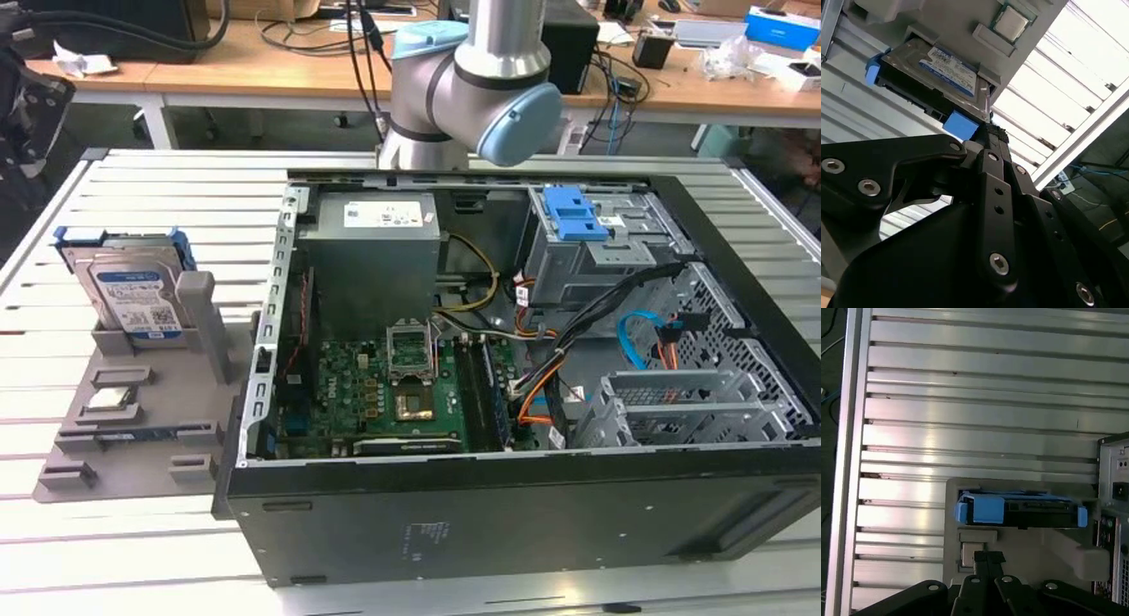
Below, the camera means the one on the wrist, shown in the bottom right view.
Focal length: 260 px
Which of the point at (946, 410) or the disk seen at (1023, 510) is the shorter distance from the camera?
the disk seen at (1023, 510)

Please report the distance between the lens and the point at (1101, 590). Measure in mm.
350 millimeters

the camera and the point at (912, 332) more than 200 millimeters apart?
yes

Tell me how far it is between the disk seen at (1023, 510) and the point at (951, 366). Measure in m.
0.262 meters

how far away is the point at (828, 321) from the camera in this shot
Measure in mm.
1220 millimeters

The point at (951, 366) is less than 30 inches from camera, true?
yes

